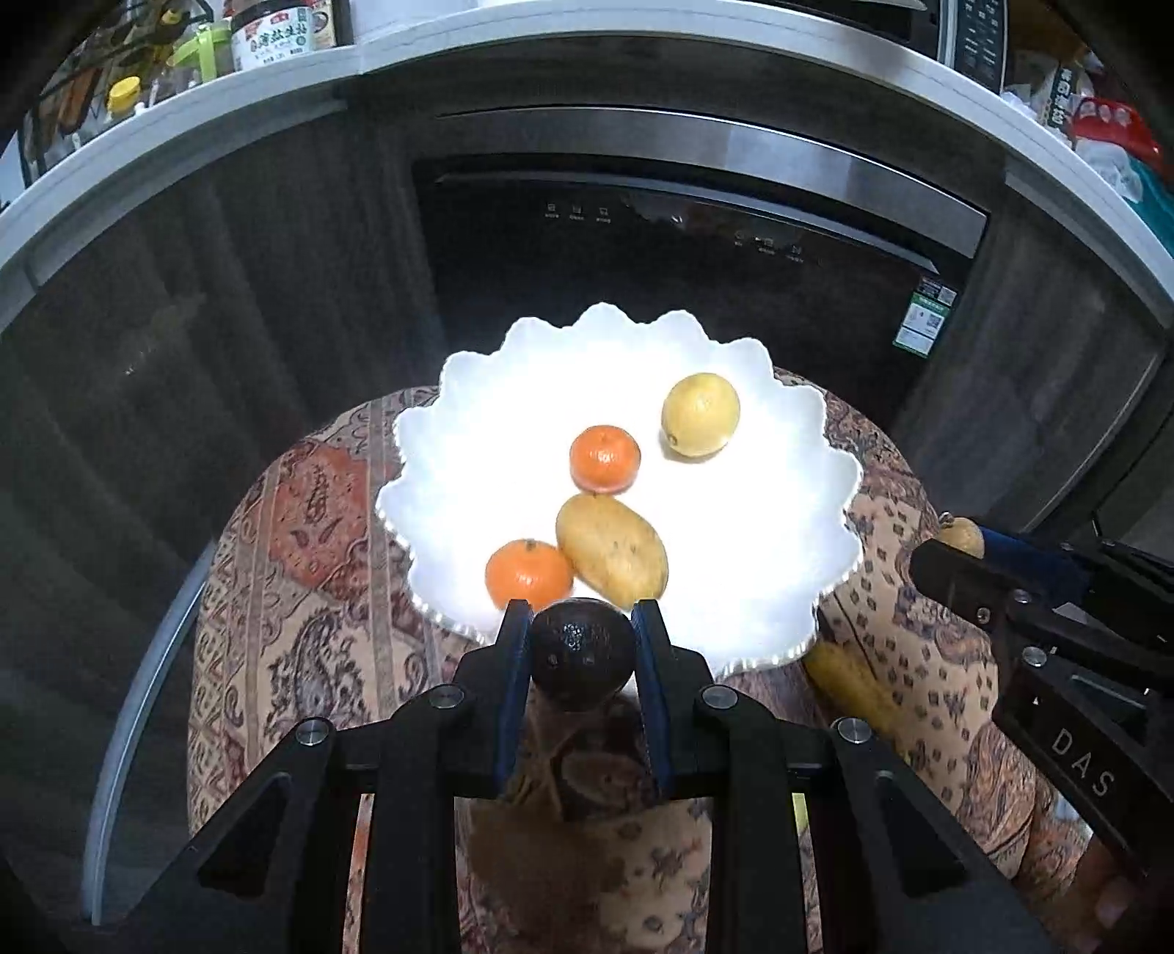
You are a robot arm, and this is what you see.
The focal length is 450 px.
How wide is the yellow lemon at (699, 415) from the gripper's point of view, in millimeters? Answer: 53 millimeters or so.
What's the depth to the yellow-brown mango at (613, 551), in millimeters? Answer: 242 millimeters, roughly.
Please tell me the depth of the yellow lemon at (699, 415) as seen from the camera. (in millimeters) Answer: Depth: 287 millimeters.
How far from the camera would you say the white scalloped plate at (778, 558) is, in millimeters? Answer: Its depth is about 257 millimeters.
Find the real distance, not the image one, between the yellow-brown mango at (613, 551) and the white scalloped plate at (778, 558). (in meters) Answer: They're about 0.105 meters apart.
